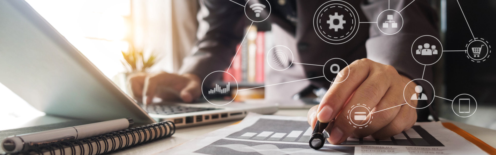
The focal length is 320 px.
Q: Need to know the nearer one: the black pen at 320,132 or the laptop keyboard.
A: The black pen
Q: Estimate the physical length of the pen clip at 49,141 from the picture.
A: 4.1cm
